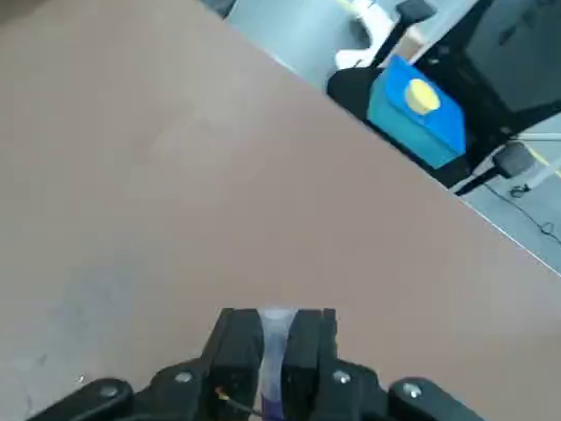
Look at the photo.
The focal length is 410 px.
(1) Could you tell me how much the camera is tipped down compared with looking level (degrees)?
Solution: 52
